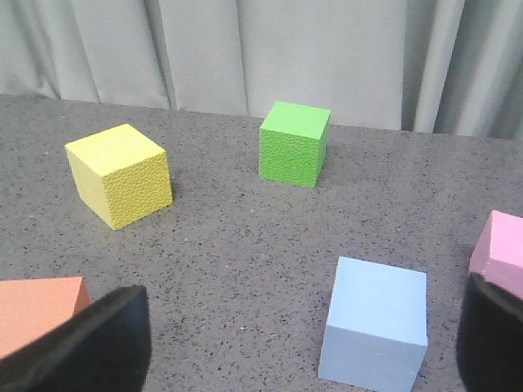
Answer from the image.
1. If this shot were displayed unmirrored, unlike a selfie preview, is the blue block seen at (375, 333) on the left or right of the yellow cube seen at (120, 172)?
right
2. If the blue block seen at (375, 333) were shoved straight toward the yellow cube seen at (120, 172), which way would it slide in the camera's view, left or right?
left
